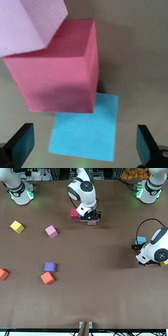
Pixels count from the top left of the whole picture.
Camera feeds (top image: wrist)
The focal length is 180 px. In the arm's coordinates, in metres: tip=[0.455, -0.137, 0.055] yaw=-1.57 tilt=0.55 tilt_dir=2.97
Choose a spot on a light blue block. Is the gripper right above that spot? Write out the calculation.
Light blue block: at (85, 130)
Where the gripper would land: (85, 133)
Offset right in the image ≈ 0.000 m
Offset up in the image ≈ 0.001 m
Image right, in the arm's axes = (cos(yaw), sin(yaw)) = (cos(-1.57), sin(-1.57)) = (0.001, -1.000)
Image up, in the arm's axes = (-sin(yaw), cos(yaw)) = (1.000, 0.001)
Move = offset right * image right + offset up * image up = 0.000 * (0.001, -1.000) + 0.001 * (1.000, 0.001) = (0.001, 0.000) m
Goal = tip + move = (0.455, -0.137) + (0.001, 0.000) = (0.456, -0.137) m
Length of the move = sqrt(0.001^2 + 0.000^2) = 0.001 m
Lined up (within 0.02 m)? 0.001 < 0.02, so yes
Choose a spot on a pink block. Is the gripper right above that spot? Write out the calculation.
Pink block: at (1, 2)
Where the gripper would land: (85, 133)
Offset right in the image ≈ -0.040 m
Offset up in the image ≈ 0.121 m
Image right, in the arm's axes = (cos(yaw), sin(yaw)) = (cos(-1.57), sin(-1.57)) = (0.001, -1.000)
Image up, in the arm's axes = (-sin(yaw), cos(yaw)) = (1.000, 0.001)
Move = offset right * image right + offset up * image up = -0.040 * (0.001, -1.000) + 0.121 * (1.000, 0.001) = (0.121, 0.040) m
Goal = tip + move = (0.455, -0.137) + (0.121, 0.040) = (0.576, -0.097) m
Length of the move = sqrt(0.121^2 + 0.040^2) = 0.127 m
Lined up (within 0.02 m)? 0.127 >= 0.02, so no
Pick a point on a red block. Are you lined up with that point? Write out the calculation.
Red block: at (57, 72)
Where the gripper would land: (85, 133)
Offset right in the image ≈ -0.016 m
Offset up in the image ≈ 0.072 m
Image right, in the arm's axes = (cos(yaw), sin(yaw)) = (cos(-1.57), sin(-1.57)) = (0.001, -1.000)
Image up, in the arm's axes = (-sin(yaw), cos(yaw)) = (1.000, 0.001)
Move = offset right * image right + offset up * image up = -0.016 * (0.001, -1.000) + 0.072 * (1.000, 0.001) = (0.072, 0.016) m
Goal = tip + move = (0.455, -0.137) + (0.072, 0.016) = (0.527, -0.121) m
Length of the move = sqrt(0.072^2 + 0.016^2) = 0.074 m
Lined up (within 0.02 m)? 0.074 >= 0.02, so no
